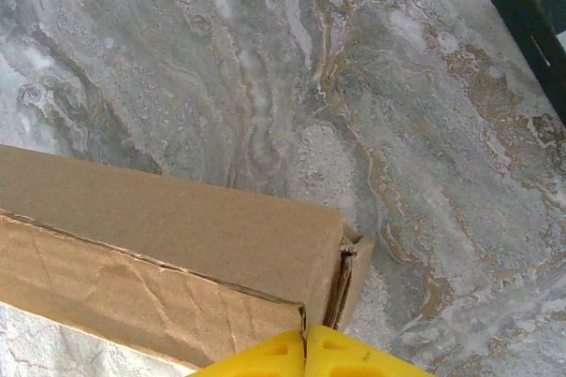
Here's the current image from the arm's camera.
(1) How big a vertical shift, in the gripper's own frame, aims the gripper at the black-framed board at [561, 40] in mm?
Solution: 71 mm up in the tool frame.
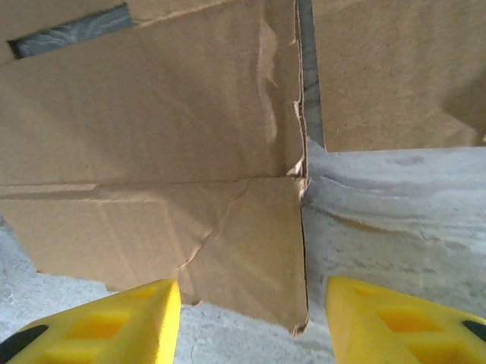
(2) How big a vertical shift, in the gripper's own frame, aims the gripper at the paper box at [152, 136] in mm?
Solution: 41 mm up in the tool frame.
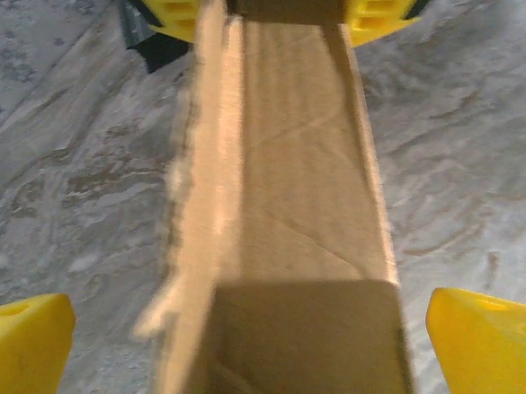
(3) How big a vertical shift, in the gripper's own frame, aims the gripper at the paper box at [301, 188] in mm?
Solution: 26 mm up in the tool frame.
